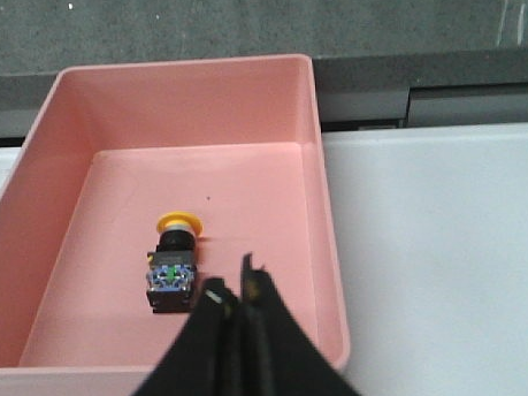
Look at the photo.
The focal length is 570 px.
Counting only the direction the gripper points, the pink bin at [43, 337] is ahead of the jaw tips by 25.8 centimetres.
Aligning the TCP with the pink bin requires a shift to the left.
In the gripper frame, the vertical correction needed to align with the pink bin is 20.3 centimetres down.
